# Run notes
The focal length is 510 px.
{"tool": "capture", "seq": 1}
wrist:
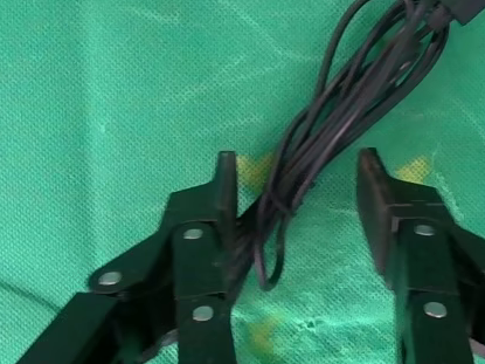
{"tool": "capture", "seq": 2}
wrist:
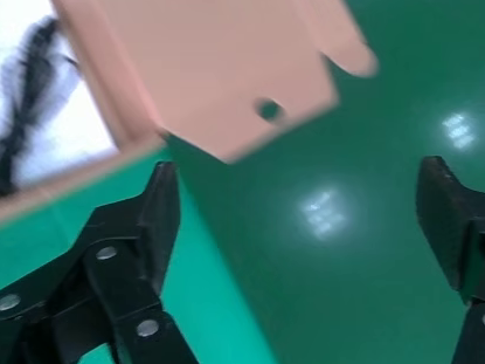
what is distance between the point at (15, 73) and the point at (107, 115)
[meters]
0.075 m

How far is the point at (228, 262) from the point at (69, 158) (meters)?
0.159 m

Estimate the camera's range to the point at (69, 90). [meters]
0.417 m

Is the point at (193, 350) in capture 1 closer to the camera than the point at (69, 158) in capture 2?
Yes

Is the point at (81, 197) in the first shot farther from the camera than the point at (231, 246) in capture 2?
No

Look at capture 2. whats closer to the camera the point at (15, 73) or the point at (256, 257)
The point at (15, 73)

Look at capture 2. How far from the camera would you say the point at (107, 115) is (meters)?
0.429 m

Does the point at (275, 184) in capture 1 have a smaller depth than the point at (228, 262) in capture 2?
Yes

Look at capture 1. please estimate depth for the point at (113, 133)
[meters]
0.161 m

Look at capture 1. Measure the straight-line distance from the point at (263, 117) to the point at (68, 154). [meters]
0.062 m

